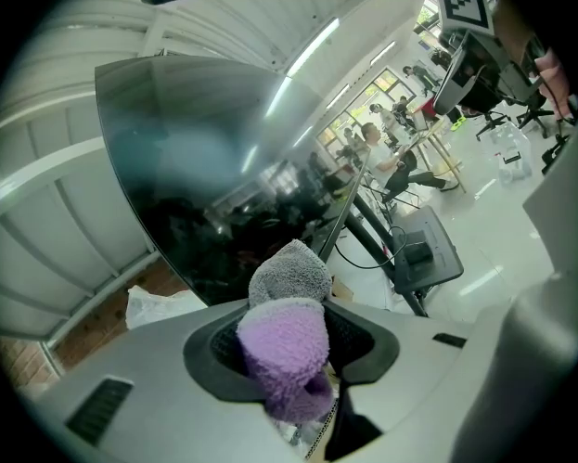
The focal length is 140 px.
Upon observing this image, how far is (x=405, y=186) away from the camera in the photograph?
4.430ft

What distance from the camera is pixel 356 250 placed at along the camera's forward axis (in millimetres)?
948

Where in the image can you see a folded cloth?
(284,315)

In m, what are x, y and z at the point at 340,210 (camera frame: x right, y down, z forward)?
(0.095, -0.040, 0.252)

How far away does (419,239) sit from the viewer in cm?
41.0

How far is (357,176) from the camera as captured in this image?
0.397m

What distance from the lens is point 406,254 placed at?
44.0 cm

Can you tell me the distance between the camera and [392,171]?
141.3cm

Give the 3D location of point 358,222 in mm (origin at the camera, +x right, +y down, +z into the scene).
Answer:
(264, -35, 502)

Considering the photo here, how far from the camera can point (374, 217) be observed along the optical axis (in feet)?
2.128

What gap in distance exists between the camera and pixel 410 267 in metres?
0.433

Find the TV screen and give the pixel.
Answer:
(209,162)
